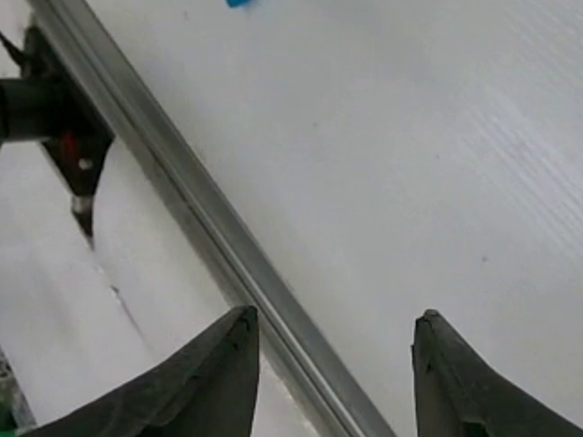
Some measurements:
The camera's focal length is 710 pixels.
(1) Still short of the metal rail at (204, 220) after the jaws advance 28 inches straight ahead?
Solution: No
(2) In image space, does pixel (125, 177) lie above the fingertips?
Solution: Yes
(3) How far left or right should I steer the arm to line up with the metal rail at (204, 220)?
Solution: Left 4.9 inches
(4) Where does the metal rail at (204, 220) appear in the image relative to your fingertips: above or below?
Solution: Above
